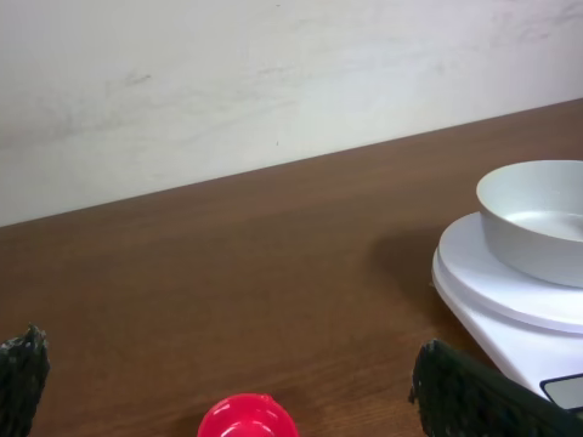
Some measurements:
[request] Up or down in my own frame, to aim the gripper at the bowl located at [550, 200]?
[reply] Down
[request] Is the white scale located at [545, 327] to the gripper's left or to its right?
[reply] Right
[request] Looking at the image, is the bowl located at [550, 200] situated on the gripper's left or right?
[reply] Right
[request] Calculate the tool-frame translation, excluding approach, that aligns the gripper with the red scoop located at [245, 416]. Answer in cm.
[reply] Right 0.6 cm / down 14.6 cm
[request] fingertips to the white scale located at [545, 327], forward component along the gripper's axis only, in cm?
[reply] 12.6 cm
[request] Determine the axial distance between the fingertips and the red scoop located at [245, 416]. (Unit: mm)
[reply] 95 mm
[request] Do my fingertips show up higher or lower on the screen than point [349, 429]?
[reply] Higher
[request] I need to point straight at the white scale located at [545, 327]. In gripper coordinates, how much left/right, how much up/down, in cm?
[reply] Right 20.0 cm / down 10.2 cm
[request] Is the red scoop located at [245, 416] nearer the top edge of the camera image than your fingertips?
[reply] No
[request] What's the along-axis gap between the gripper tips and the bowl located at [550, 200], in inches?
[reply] 9.0 in
